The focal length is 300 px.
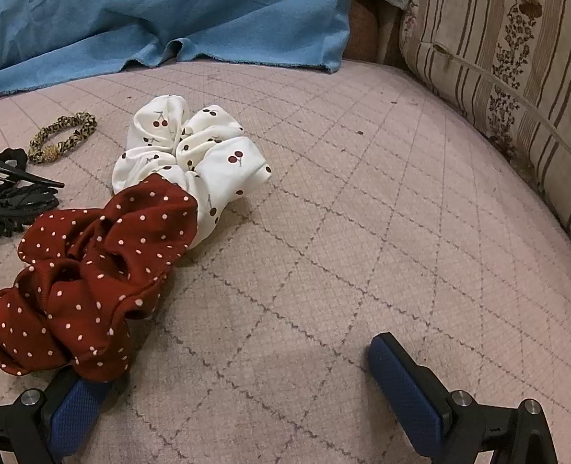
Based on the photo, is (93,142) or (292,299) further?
(93,142)

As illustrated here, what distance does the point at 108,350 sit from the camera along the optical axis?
0.236ft

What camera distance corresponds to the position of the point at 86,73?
0.915 ft

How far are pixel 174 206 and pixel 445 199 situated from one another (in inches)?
7.33

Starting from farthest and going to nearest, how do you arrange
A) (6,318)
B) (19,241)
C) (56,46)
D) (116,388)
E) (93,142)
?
(56,46) > (93,142) > (19,241) > (116,388) > (6,318)

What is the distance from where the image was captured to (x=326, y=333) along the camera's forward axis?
116 millimetres

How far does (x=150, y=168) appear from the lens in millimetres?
129

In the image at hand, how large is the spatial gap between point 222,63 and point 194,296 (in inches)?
12.46

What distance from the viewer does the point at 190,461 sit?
7.4 centimetres

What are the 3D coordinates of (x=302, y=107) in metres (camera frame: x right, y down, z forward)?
(0.018, -0.113, 0.251)

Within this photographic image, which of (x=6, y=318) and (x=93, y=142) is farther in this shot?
(x=93, y=142)

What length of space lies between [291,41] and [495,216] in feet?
1.111

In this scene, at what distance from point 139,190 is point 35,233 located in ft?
0.159

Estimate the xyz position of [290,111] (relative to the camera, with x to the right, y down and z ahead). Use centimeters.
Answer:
(0.6, -10.4, 24.1)

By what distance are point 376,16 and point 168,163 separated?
0.532 m

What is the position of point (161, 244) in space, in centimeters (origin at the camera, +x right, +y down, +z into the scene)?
(-4.4, 0.4, 9.7)

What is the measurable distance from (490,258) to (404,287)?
0.085 metres

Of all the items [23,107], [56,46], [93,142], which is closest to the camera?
[93,142]

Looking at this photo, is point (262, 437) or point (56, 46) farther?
point (56, 46)

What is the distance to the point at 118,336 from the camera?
0.075m

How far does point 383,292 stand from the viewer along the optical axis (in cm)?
13.3

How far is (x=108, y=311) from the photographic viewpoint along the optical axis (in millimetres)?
73

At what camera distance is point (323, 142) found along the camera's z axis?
0.214 meters
